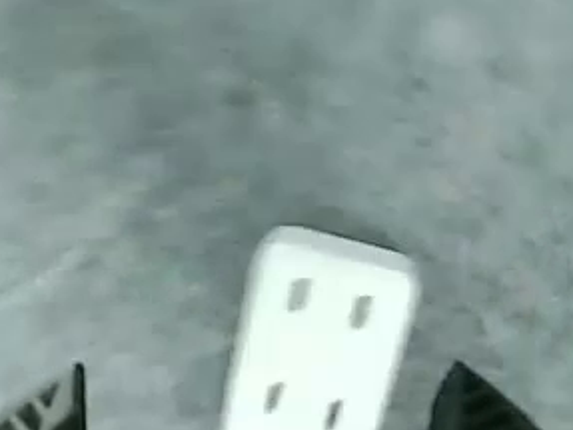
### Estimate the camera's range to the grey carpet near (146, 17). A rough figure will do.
It's 16 centimeters away.

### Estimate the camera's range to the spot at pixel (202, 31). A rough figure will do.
It's 16 centimeters away.

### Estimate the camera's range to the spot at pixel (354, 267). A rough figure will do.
It's 16 centimeters away.

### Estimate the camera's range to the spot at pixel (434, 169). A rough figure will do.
It's 17 centimeters away.

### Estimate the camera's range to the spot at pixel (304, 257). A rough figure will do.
It's 16 centimeters away.

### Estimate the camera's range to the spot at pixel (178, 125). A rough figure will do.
It's 17 centimeters away.

